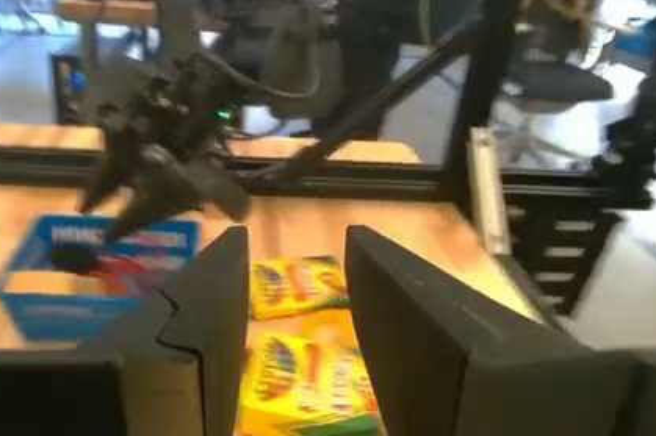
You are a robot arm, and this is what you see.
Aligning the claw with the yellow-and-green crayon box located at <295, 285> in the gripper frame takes 1 inch right and 9 inches down.
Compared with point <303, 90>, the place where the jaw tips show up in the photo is lower.
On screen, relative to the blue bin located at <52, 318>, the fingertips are higher.
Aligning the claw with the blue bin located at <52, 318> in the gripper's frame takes 6 inches left and 7 inches down.
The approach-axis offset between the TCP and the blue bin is 9 inches.
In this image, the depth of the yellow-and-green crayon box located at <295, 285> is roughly 19 inches.
